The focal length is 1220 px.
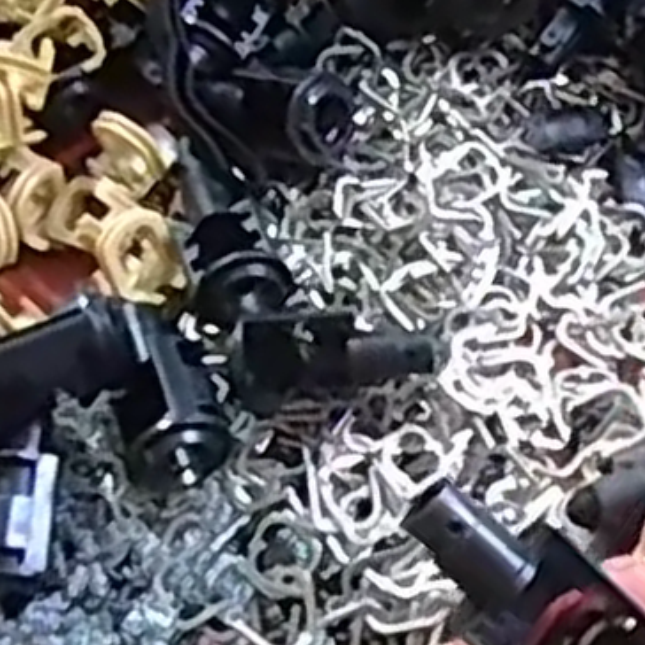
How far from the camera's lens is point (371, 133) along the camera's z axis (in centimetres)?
36.6

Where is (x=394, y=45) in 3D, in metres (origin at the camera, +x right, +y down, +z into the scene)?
(0.022, -0.085, 0.369)

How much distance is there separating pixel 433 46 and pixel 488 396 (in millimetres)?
112

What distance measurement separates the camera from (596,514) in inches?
12.45

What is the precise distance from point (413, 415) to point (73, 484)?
0.304 ft

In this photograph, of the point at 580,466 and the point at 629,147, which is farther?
the point at 629,147

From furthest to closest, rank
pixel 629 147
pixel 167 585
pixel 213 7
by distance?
pixel 213 7 → pixel 629 147 → pixel 167 585

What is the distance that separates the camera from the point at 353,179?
35.7 cm

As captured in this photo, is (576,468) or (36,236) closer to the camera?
(576,468)

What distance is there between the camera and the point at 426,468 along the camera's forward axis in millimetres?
327

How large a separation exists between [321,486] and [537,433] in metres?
0.060

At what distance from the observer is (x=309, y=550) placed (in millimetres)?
319

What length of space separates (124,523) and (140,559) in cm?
1.1

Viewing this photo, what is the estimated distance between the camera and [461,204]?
0.350m

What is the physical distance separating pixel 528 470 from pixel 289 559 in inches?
2.62

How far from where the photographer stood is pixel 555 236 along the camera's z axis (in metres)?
0.351

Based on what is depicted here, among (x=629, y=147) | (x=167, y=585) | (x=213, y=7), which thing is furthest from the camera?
(x=213, y=7)

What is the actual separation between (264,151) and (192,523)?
11.2 centimetres

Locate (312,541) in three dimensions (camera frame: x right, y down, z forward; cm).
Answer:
(-0.2, 5.5, 31.9)

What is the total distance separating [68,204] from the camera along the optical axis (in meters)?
0.372

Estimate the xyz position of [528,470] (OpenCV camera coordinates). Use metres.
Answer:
(0.055, 0.039, 0.326)

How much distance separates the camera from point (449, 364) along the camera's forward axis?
0.338 metres

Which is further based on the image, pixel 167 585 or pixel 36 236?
pixel 36 236
